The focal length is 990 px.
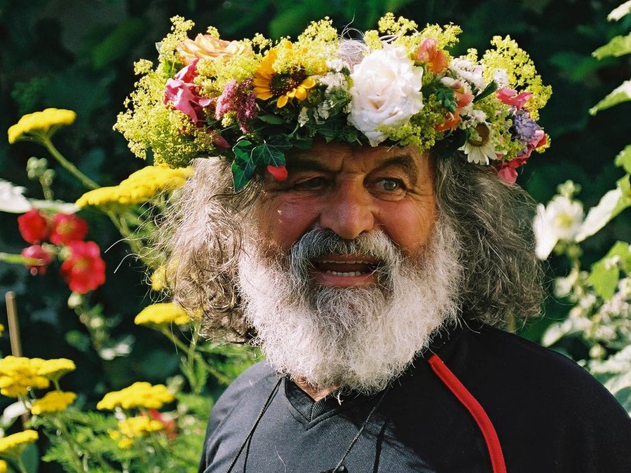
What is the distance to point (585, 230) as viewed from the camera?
8.33 ft

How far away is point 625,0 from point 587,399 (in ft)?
7.44

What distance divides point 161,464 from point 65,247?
80 cm

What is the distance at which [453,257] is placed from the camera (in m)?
2.10

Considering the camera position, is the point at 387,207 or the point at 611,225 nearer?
the point at 387,207

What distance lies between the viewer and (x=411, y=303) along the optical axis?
1.96 m

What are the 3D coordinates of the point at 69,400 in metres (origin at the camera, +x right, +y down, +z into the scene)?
(-0.62, 0.41, 2.50)

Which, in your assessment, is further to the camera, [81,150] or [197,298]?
[81,150]

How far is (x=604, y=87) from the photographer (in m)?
3.76

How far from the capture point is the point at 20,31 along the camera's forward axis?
13.2 feet

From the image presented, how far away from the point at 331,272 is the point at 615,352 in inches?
82.9

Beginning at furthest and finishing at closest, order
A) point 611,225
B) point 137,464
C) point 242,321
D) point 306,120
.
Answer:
point 611,225 > point 137,464 > point 242,321 > point 306,120

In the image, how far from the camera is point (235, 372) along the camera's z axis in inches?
117

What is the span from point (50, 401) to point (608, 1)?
2438 mm

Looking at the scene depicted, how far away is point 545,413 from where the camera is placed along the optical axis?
1.76 meters

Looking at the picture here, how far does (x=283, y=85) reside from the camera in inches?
72.5

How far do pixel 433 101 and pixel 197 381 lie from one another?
5.32 ft

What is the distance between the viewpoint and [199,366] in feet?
9.73

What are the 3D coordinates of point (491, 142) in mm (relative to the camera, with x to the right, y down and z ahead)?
(346, -185, 1963)

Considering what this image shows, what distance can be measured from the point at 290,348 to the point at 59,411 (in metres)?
0.81

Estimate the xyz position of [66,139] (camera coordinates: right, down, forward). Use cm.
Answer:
(-102, -40, 407)

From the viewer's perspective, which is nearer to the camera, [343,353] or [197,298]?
[343,353]

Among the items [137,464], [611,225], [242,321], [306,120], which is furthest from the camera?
[611,225]
